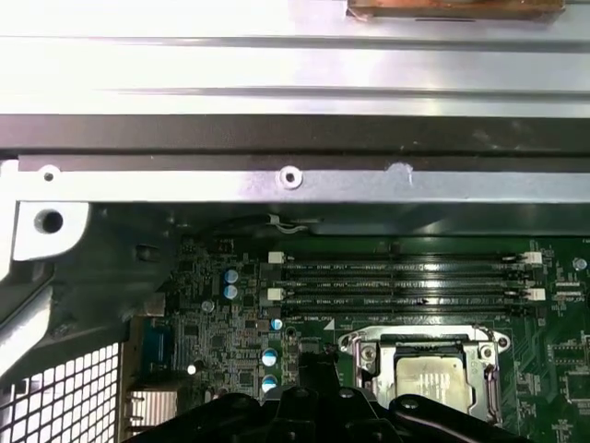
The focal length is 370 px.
The spot at pixel (x=32, y=173) sits 8 cm from the camera.
From the spot at pixel (x=22, y=228) to the case wall at (x=277, y=185) it is 5 cm.
Measured from the camera, the case wall at (x=277, y=185) is 8 cm away.
From the lens, the spot at pixel (x=22, y=228) is about 7 cm away.
The range from the camera to the spot at pixel (x=247, y=15) is 26 cm.
